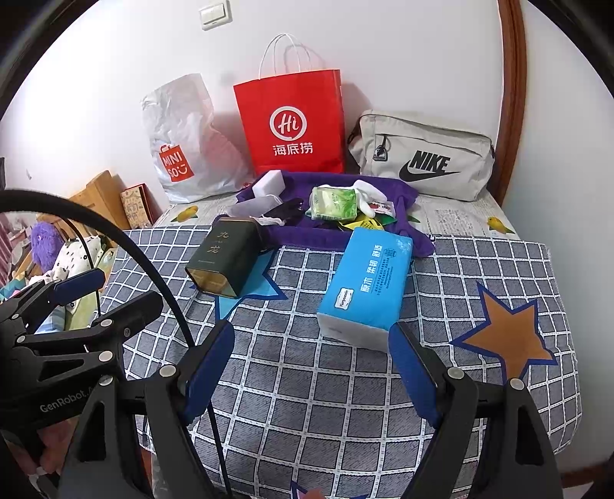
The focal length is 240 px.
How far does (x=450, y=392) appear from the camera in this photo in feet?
0.204

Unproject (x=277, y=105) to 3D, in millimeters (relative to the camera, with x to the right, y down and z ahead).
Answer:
(-75, -343, 437)

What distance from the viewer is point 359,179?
19.75 inches

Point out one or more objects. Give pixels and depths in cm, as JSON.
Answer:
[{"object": "dark green tin", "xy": [226, 261], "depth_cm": 31.6}, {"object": "blue tissue pack", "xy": [367, 282], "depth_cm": 26.6}, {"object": "white block", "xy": [271, 182], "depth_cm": 48.4}, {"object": "purple towel", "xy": [307, 234], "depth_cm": 38.2}, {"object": "red paper bag", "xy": [292, 119], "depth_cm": 45.8}, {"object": "grey Nike pouch", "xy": [426, 154], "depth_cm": 43.4}]

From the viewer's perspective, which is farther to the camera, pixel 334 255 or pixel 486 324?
pixel 334 255

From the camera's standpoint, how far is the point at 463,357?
23.0cm

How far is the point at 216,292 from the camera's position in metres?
0.352

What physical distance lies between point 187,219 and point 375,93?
0.581m

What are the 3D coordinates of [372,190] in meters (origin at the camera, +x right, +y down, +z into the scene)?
(0.114, -0.132, 0.419)

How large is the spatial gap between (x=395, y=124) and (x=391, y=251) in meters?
0.333

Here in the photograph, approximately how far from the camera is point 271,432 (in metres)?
0.209

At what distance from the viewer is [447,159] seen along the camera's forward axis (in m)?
0.425

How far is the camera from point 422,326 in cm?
27.1

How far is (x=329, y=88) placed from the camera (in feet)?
1.302

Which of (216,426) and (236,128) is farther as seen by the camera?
(236,128)

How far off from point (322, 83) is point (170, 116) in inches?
13.43

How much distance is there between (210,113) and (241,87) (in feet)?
0.320

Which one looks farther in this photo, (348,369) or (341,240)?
(341,240)
